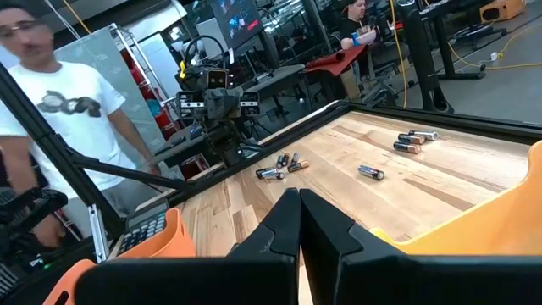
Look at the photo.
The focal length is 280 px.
Quick one: fingertip distance to the small battery @ (401, 146)? Measure in inches. About 16.5 inches.
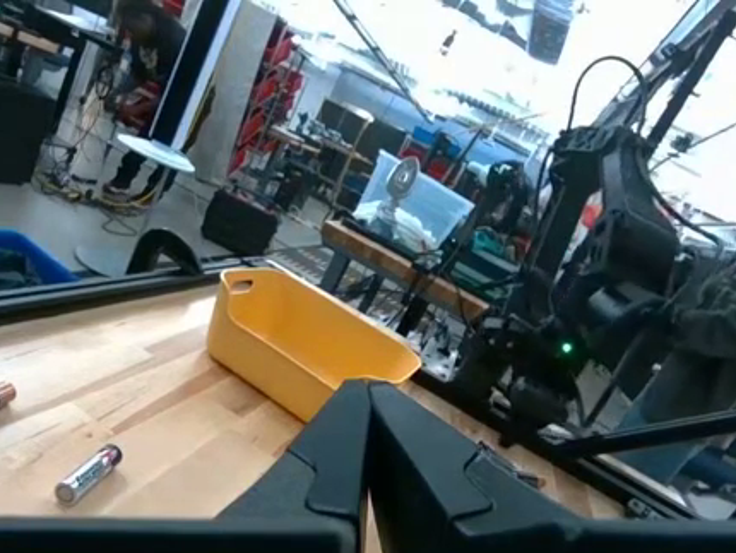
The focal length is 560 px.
Quick one: fingertip distance to the battery @ (84, 478)? Measure in inches. About 10.4 inches.
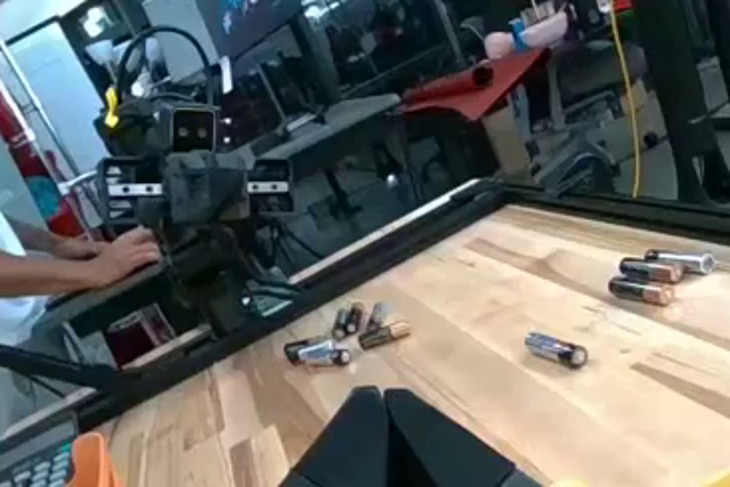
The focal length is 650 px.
Quick one: fingertip distance to the small battery @ (567, 354)? Measure in inches. About 14.1 inches.
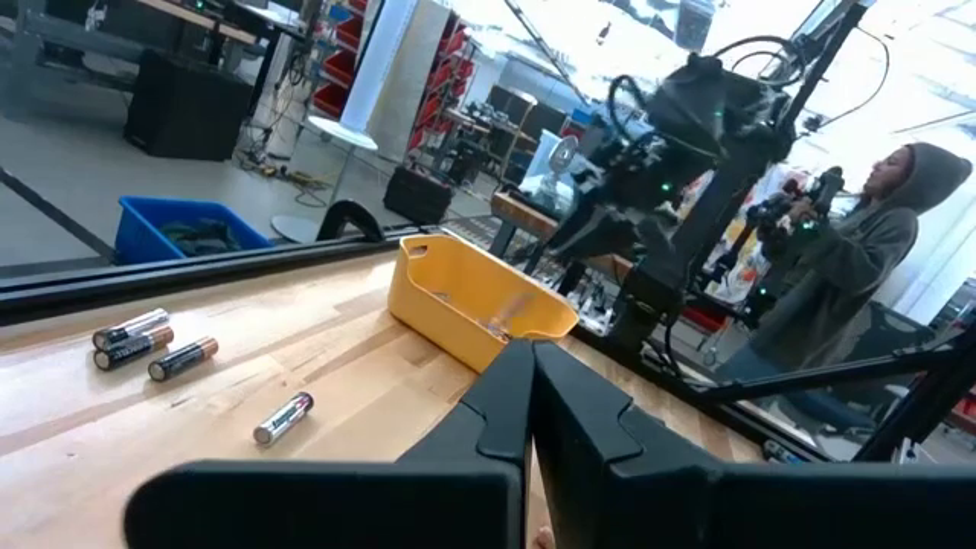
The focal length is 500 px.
Quick one: fingertip distance to the battery @ (269, 432)? Measure in inches. About 10.1 inches.
